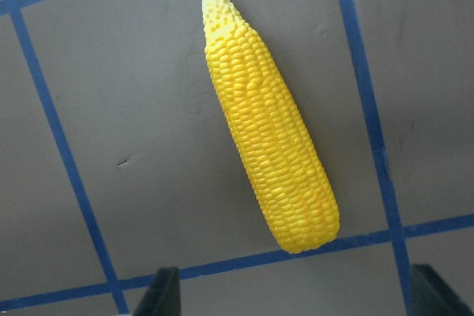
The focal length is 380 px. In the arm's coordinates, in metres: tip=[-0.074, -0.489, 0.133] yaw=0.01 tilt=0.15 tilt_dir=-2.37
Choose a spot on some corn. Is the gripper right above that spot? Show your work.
Corn: at (286, 172)
Where the gripper would land: (295, 205)
Gap right in the image ~ -0.006 m
Gap up in the image ~ 0.021 m
Image right, in the arm's axes = (cos(yaw), sin(yaw)) = (cos(0.01), sin(0.01)) = (1.000, 0.010)
Image up, in the arm's axes = (-sin(yaw), cos(yaw)) = (-0.010, 1.000)
Move = gap right * image right + gap up * image up = -0.006 * (1.000, 0.010) + 0.021 * (-0.010, 1.000) = (-0.006, 0.021) m
Target = tip + move = (-0.074, -0.489) + (-0.006, 0.021) = (-0.080, -0.468) m
Distance to move = sqrt((-0.006)**2 + 0.021**2) = 0.022 m
Lined up (within 0.02 m)? 0.022 >= 0.02, so no
